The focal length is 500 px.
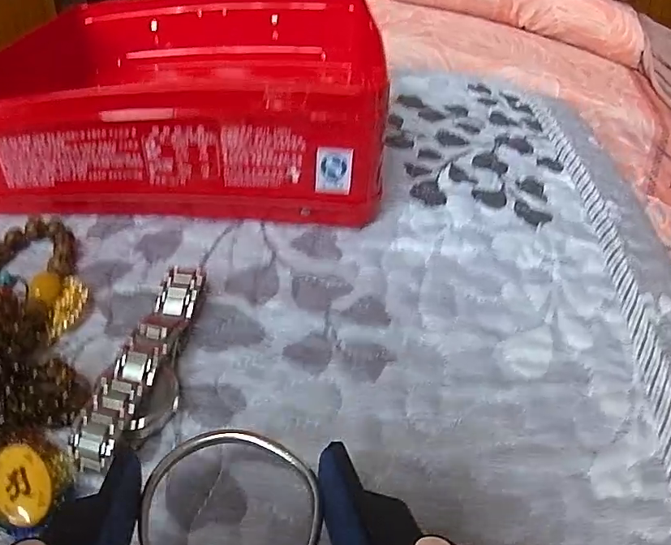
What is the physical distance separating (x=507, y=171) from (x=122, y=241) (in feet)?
0.716

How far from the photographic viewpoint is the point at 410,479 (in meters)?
0.142

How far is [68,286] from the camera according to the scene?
0.588ft

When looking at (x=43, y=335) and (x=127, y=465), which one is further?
(x=43, y=335)

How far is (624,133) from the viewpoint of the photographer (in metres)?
0.626

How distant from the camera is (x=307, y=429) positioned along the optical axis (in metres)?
0.152

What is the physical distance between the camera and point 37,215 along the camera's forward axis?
22.5cm

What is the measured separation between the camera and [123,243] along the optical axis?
21.2 centimetres

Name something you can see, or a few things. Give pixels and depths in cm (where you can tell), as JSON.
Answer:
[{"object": "silver watch", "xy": [141, 376], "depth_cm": 14.8}, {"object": "silver bangle", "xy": [230, 522]}, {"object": "yellow pendant necklace", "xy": [23, 482]}, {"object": "open red box", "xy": [165, 117], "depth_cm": 19.1}, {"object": "brown bead bracelet", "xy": [27, 255]}]

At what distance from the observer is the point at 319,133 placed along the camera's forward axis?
0.646 feet

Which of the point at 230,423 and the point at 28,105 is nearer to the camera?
the point at 230,423

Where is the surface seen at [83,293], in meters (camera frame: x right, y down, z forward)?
(-0.099, 0.007, 0.179)

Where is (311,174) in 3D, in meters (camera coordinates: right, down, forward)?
(-0.009, -0.042, 0.210)

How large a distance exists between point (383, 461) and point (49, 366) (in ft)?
0.374

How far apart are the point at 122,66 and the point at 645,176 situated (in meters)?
0.699

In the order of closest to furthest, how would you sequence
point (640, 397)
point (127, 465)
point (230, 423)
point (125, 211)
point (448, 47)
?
point (127, 465)
point (230, 423)
point (640, 397)
point (125, 211)
point (448, 47)

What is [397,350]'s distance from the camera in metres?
0.179

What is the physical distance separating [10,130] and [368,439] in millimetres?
204
